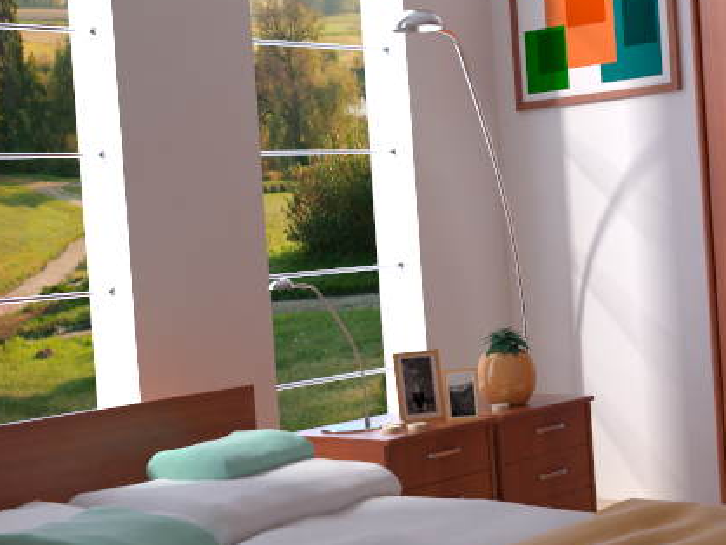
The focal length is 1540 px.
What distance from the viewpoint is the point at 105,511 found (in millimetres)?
3045

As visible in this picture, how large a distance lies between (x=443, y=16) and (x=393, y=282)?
91 cm

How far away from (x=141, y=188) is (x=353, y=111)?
288cm

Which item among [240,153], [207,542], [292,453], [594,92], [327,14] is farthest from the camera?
[327,14]

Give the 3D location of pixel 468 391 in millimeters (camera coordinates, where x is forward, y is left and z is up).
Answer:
(4134, -282, -320)

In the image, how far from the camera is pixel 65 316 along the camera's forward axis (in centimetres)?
634

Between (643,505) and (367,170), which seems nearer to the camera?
(643,505)

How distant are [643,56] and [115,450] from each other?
2208 mm

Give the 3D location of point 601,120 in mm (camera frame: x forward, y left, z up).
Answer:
(5075, -788, 501)

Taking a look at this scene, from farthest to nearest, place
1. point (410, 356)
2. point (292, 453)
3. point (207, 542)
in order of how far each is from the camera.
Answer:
1. point (410, 356)
2. point (292, 453)
3. point (207, 542)

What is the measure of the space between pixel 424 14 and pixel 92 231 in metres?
1.14

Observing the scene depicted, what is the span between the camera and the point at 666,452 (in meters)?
4.99

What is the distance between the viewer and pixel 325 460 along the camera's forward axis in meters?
3.74

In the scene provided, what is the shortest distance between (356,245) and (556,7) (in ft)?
6.87

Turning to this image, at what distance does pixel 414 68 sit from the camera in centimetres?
505

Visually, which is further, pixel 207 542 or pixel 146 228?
pixel 146 228

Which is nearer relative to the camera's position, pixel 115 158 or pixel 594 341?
pixel 115 158

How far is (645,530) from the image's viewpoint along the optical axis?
2.97 meters

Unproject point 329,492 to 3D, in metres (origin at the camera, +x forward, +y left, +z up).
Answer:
(3.52, 0.08, -0.50)

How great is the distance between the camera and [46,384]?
20.6ft

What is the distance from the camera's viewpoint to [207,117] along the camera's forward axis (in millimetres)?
4386

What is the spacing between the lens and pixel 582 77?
16.7 feet

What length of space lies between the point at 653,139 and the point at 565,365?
84cm
